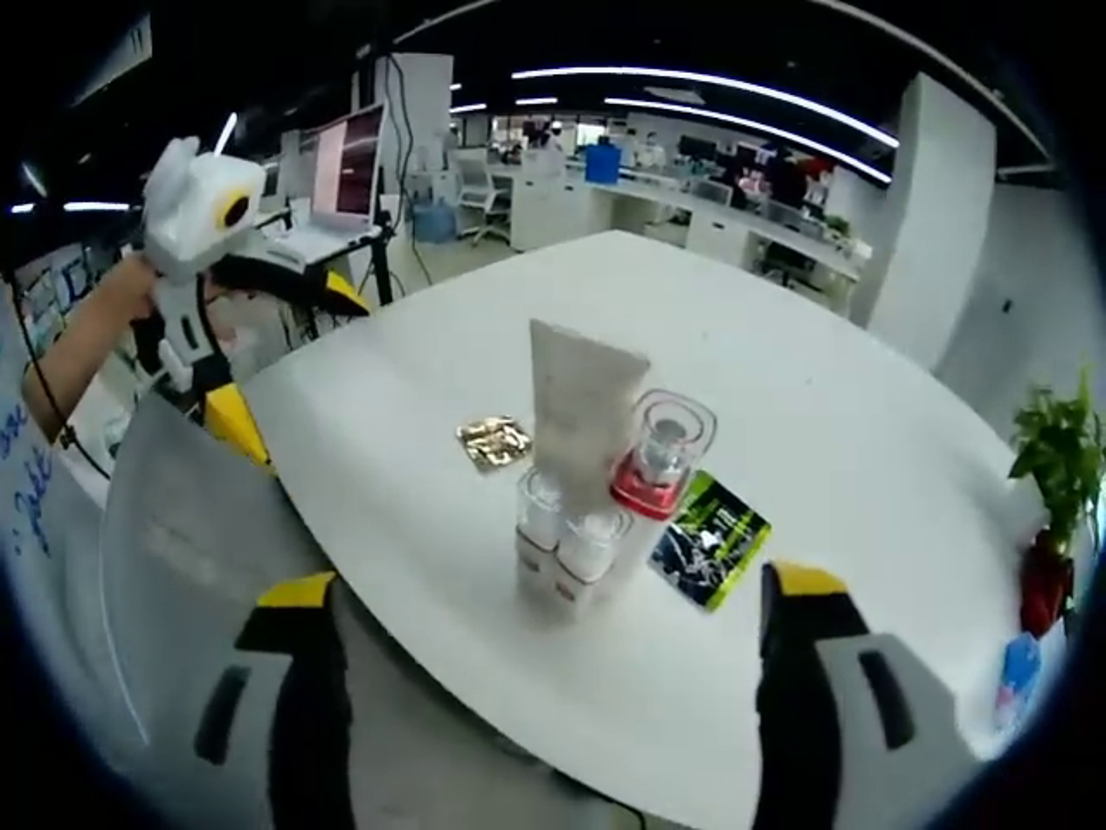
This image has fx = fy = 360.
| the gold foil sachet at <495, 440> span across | 6.5cm |
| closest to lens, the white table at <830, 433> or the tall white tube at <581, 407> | The tall white tube |
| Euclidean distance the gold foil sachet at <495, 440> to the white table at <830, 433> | 45.1cm |
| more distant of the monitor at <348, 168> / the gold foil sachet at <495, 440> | The monitor |
